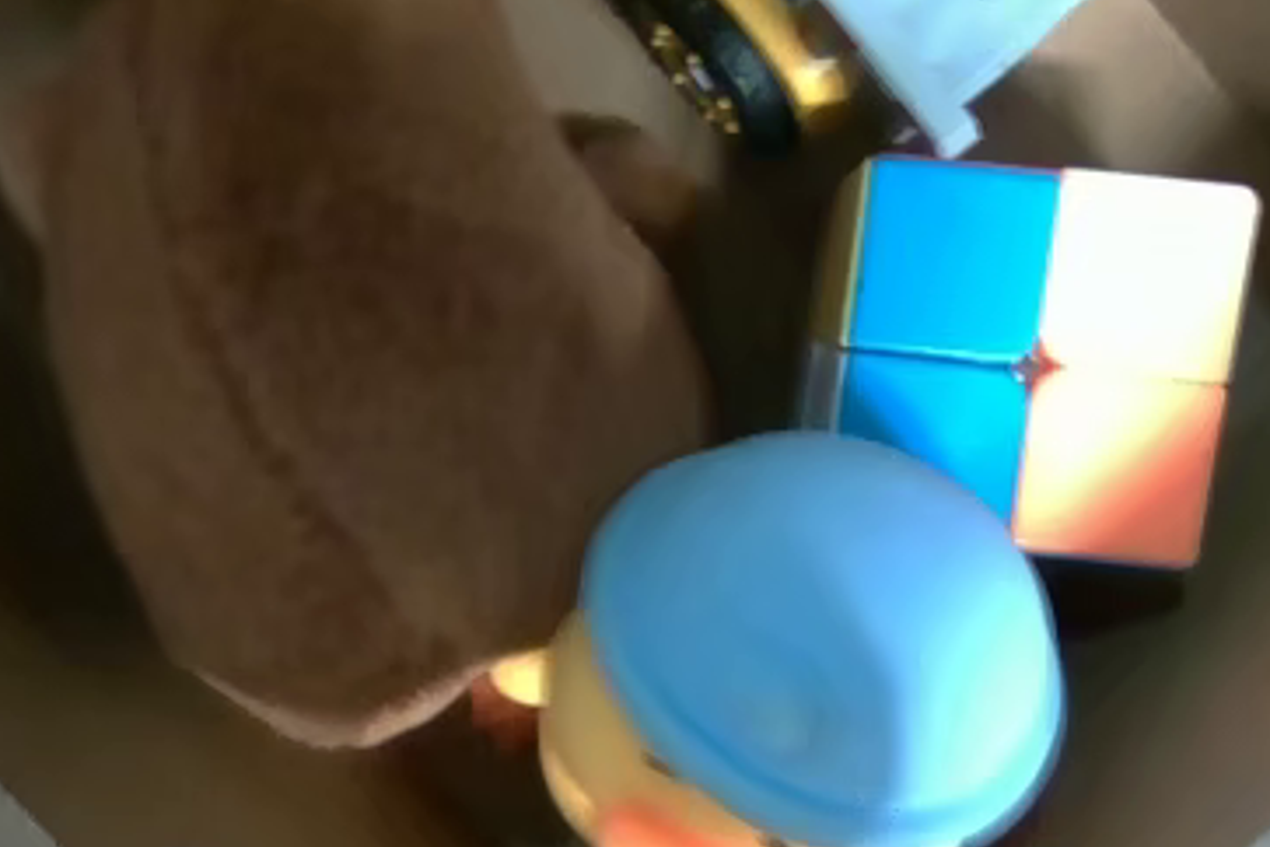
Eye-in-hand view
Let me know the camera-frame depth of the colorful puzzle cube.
It's roughly 13.9 centimetres from the lens.
